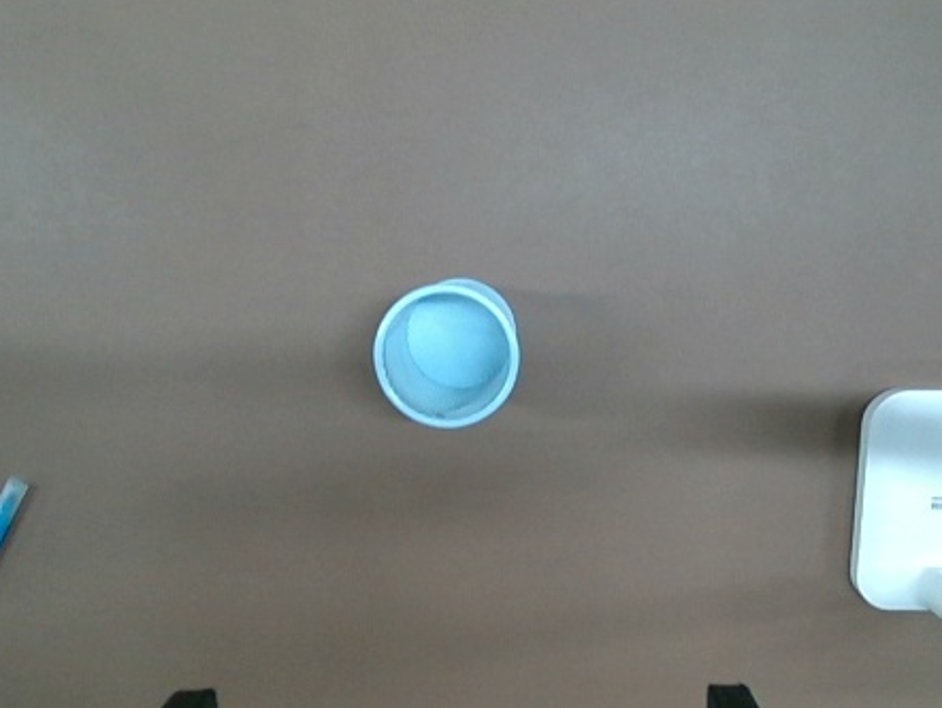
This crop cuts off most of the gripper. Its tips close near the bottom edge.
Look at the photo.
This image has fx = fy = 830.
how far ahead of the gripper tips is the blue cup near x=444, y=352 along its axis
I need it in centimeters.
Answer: 43.7
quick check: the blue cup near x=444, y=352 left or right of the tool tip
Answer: left
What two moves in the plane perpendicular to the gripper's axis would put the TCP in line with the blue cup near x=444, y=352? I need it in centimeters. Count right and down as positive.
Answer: -3.8, -4.3
